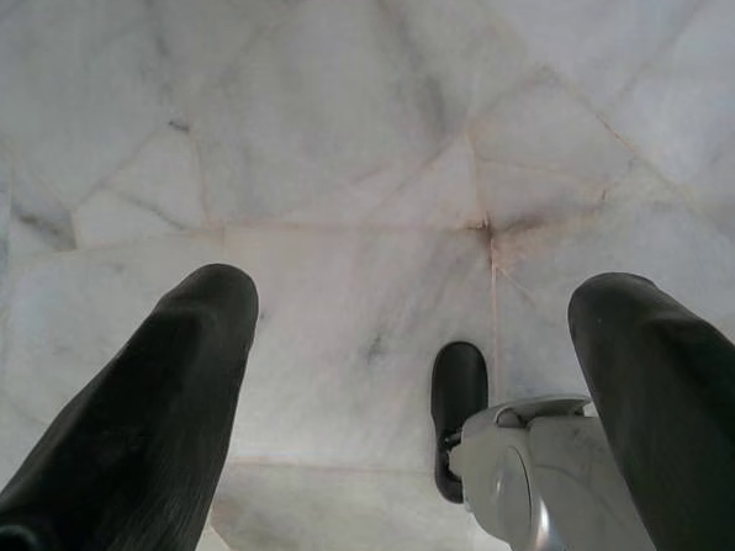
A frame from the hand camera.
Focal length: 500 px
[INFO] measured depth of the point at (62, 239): 0.72 m
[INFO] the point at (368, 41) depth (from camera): 0.69 m
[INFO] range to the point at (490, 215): 0.65 m
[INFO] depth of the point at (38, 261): 0.73 m
